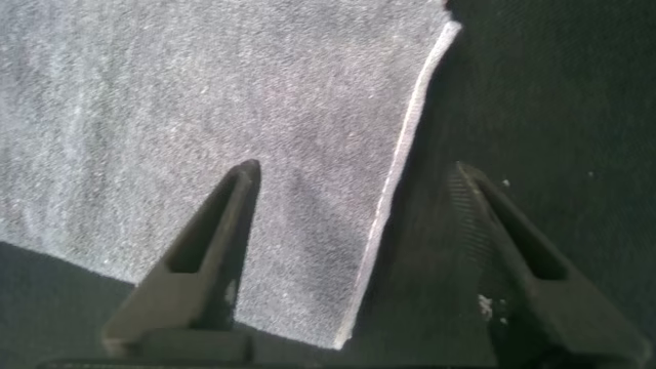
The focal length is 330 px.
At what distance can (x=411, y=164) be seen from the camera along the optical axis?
0.167 meters

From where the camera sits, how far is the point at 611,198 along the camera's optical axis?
16.1 cm

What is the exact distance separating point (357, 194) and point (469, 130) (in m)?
0.063

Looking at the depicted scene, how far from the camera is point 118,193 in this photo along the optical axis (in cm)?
17.8

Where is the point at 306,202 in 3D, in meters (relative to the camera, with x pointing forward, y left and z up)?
(0.172, 0.010, -0.007)

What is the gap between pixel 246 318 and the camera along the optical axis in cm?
18.2

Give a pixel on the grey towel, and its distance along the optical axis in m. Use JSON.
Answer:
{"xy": [205, 103], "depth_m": 0.168}

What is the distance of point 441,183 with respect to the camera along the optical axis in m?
0.166

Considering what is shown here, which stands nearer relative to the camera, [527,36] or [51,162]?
[527,36]

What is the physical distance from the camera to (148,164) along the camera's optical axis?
17.4 cm

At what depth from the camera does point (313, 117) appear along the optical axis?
165 mm

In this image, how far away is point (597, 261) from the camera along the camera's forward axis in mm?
165

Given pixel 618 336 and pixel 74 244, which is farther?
pixel 74 244

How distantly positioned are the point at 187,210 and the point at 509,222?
15.0 cm

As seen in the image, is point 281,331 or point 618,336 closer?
point 618,336

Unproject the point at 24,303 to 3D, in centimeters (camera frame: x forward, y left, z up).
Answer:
(19.5, 17.9, -6.9)

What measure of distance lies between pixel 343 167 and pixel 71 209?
15.2 centimetres

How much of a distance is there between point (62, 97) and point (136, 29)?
55mm
